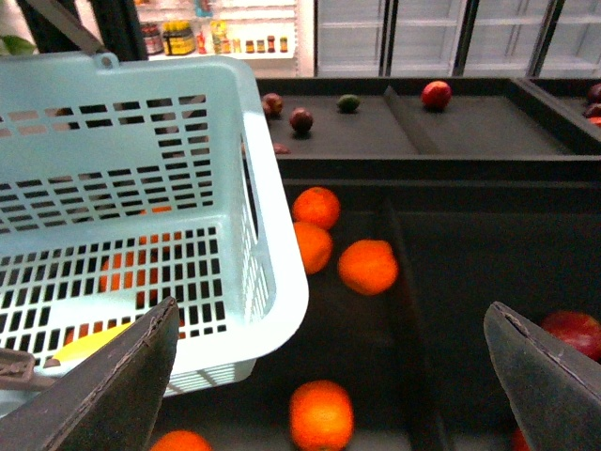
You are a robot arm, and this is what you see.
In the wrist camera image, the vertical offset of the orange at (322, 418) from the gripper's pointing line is 29.3 centimeters down.
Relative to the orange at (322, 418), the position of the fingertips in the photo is higher.
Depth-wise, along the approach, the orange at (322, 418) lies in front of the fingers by 16.1 centimeters.
